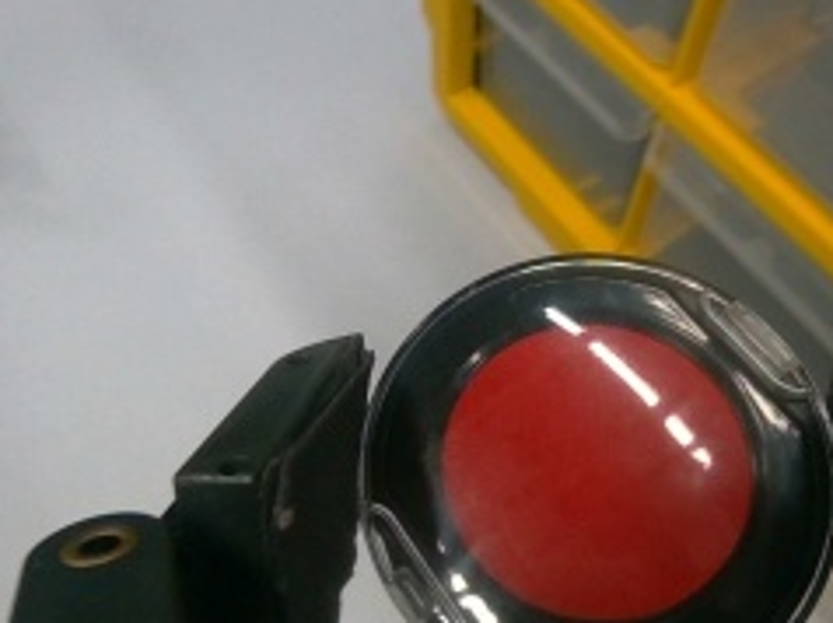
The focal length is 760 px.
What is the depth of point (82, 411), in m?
0.310
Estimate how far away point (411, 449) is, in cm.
8.4
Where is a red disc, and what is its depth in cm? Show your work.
Pixel: (596, 463)
Edge pixels: (487, 363), (705, 580)
Size in the image = √((705 − 487)² + (580 − 363)²) = 308 px
True size ≈ 3.3 cm
Distance from the camera = focal length × true size / size in the image = 760 × 3.3 / 308 = 8.1 cm
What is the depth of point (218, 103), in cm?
39.8
